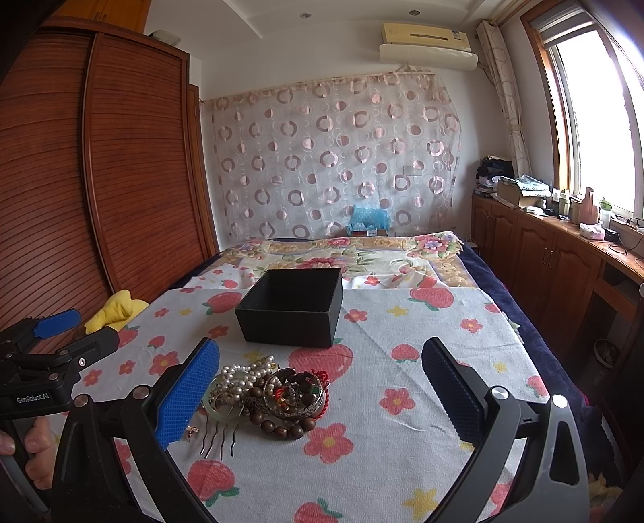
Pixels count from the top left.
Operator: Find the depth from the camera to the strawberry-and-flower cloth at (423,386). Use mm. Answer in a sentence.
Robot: The strawberry-and-flower cloth at (423,386) appears at a camera distance of 231 mm.
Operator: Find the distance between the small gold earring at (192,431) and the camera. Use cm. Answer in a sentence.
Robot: The camera is separated from the small gold earring at (192,431) by 19.1 cm.
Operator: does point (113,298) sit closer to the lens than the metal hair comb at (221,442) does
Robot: No.
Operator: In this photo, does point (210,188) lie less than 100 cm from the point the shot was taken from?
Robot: No.
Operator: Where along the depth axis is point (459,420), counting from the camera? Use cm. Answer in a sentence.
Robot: From where the picture was taken, point (459,420) is about 6.3 cm away.
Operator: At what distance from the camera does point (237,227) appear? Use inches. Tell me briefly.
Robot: Point (237,227) appears at a camera distance of 92.3 in.
